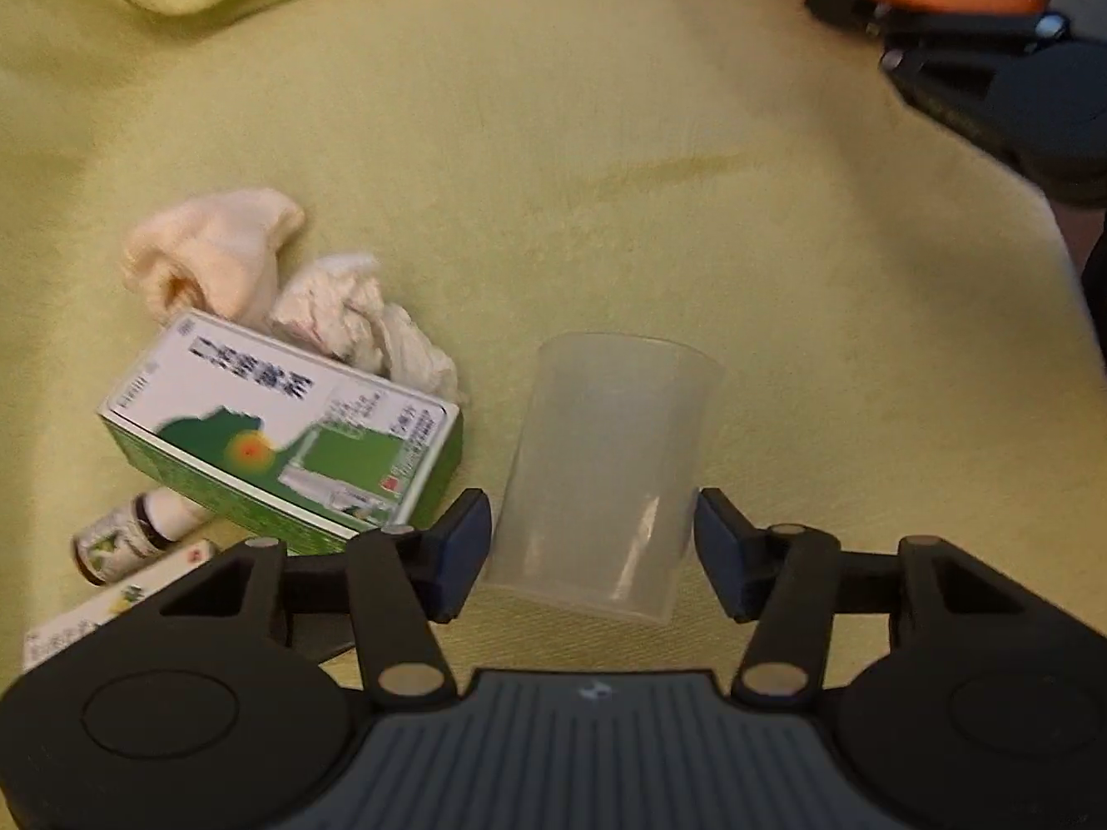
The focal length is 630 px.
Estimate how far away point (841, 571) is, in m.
0.090
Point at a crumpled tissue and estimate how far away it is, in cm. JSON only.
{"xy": [362, 322], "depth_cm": 20.3}
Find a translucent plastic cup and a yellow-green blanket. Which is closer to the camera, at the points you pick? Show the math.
Translucent plastic cup: pixel (603, 472), depth ≈ 14.0 cm
Yellow-green blanket: pixel (612, 114), depth ≈ 27.4 cm
Compare the depths: 14.0 < 27.4
Closer to the camera: translucent plastic cup
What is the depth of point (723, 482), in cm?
20.6
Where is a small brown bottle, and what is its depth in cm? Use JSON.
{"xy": [129, 539], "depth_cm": 18.1}
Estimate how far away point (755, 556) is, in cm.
10.5
